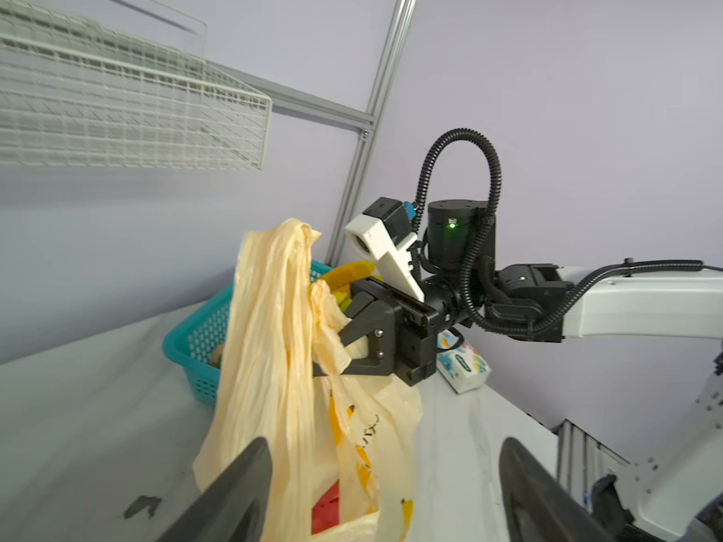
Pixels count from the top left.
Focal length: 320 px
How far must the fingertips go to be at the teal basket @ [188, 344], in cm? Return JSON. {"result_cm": 44.3}
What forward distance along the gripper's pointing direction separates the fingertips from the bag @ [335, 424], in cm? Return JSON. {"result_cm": 12.3}
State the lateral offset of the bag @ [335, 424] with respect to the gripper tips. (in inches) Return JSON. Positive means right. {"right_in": -1.6}
